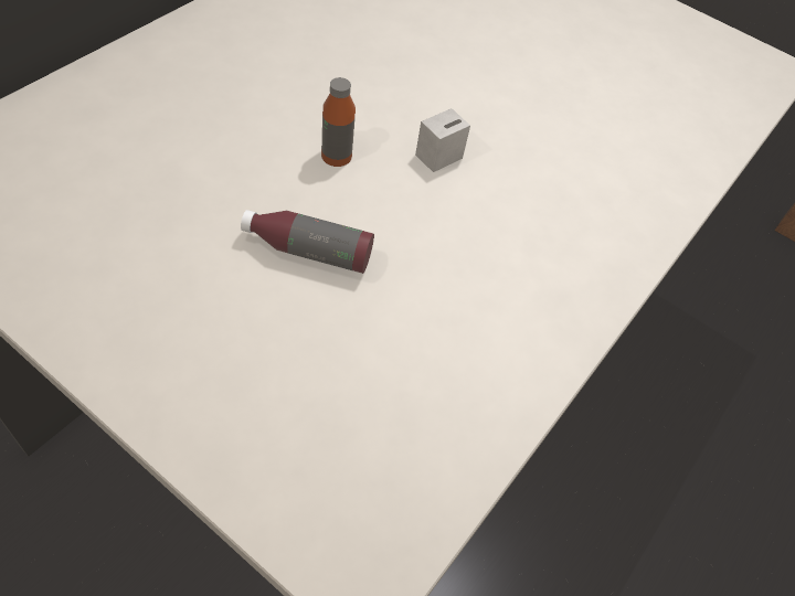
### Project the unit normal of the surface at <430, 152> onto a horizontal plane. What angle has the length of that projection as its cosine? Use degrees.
0

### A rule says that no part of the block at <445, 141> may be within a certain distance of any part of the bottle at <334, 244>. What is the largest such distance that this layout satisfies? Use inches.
7.7

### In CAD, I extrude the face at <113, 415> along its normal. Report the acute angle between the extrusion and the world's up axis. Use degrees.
0

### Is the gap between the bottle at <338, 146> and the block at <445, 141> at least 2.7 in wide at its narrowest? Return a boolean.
True

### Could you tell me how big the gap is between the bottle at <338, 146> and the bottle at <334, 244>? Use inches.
5.7

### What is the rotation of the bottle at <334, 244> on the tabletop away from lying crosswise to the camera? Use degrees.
14

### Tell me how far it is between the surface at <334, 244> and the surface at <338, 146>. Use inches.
7.9

